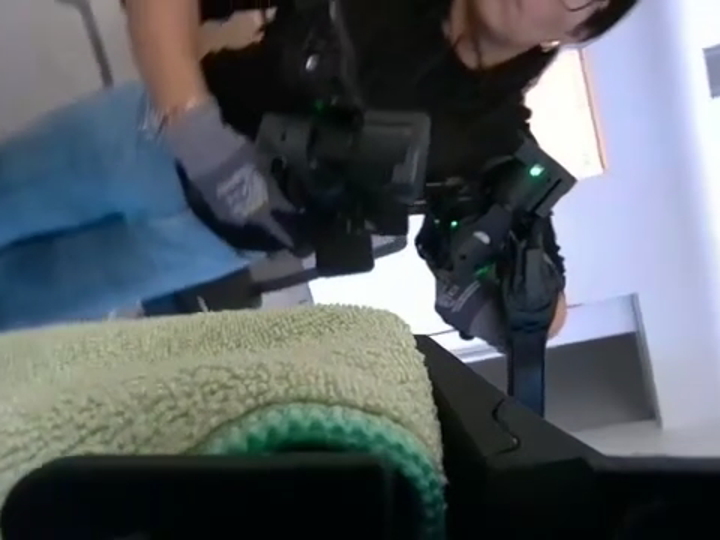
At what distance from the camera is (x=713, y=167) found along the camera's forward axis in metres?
2.480

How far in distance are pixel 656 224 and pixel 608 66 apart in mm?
878

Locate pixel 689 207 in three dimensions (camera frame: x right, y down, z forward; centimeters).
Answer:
(176.1, -33.4, 254.6)

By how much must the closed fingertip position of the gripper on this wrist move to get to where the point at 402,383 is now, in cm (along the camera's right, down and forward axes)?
(-0.6, -0.3, -3.5)

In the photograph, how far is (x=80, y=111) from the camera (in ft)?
2.219

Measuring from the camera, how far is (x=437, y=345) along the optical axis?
0.099 m

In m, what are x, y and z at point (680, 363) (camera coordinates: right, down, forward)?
(1.837, 0.537, 2.724)

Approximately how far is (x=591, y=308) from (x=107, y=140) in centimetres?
279.2

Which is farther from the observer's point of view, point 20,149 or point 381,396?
point 20,149

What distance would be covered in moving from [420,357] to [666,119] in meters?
2.981

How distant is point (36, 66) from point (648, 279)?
2991mm

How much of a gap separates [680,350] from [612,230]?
80.3 centimetres

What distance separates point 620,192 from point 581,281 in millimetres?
530

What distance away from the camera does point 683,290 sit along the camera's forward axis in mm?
2643

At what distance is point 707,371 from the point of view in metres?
2.699

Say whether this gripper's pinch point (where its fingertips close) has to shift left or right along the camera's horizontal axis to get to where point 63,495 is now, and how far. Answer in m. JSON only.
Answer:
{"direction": "left", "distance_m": 0.034}

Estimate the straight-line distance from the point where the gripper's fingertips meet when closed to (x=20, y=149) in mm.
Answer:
768

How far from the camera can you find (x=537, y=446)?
5.9 centimetres

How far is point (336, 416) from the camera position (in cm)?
6.4

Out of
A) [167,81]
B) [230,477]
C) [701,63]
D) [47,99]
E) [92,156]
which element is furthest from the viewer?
[701,63]

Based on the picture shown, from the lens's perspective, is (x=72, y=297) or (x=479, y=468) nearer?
(x=479, y=468)

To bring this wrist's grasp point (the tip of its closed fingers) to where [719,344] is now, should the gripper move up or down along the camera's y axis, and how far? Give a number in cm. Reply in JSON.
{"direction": "down", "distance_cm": 39.6}

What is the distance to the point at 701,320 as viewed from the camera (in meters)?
2.652

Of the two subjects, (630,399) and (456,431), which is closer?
(456,431)

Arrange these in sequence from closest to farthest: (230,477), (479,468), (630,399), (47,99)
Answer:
(230,477), (479,468), (47,99), (630,399)

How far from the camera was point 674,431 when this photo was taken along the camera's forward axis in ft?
9.078

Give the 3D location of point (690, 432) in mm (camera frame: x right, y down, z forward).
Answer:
(1895, 932, 2712)
